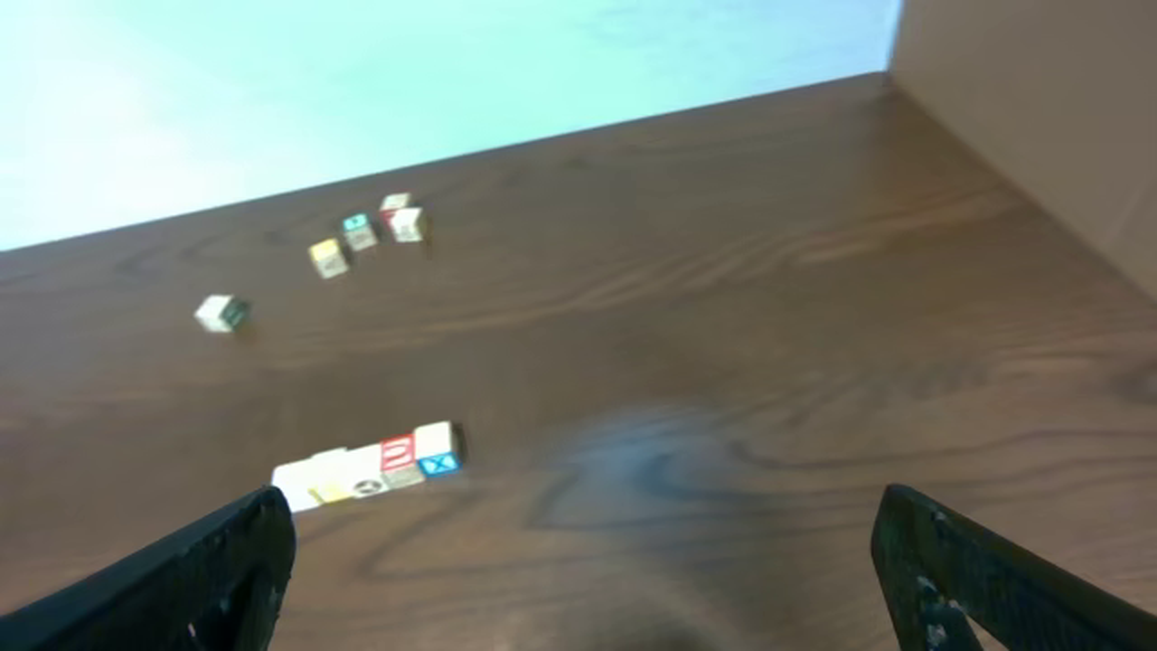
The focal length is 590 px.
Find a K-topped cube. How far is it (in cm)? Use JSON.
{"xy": [355, 226], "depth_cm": 71.0}
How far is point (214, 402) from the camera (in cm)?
59.4
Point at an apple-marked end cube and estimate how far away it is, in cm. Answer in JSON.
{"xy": [436, 436], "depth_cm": 49.1}
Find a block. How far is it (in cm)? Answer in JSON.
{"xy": [223, 310], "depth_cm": 64.4}
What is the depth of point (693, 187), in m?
0.713
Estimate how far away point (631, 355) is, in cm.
55.7
